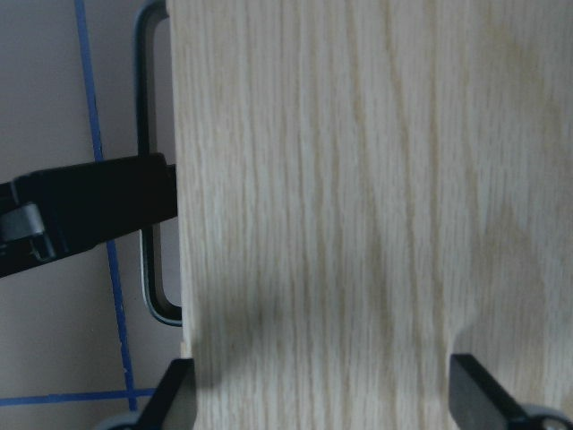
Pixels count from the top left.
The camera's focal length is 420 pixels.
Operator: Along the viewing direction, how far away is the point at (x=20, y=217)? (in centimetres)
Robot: The camera is 15.3 cm from the point at (x=20, y=217).
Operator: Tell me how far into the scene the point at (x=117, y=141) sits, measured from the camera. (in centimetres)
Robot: Roughly 46.2 cm from the viewpoint.
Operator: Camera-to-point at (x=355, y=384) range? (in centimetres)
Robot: It's 15.3 cm away.
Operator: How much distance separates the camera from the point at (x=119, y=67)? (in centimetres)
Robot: Roughly 44.6 cm from the viewpoint.
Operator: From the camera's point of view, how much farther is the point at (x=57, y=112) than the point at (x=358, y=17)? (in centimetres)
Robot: About 31.1 cm.
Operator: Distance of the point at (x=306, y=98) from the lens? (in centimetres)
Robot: About 14.8 cm.
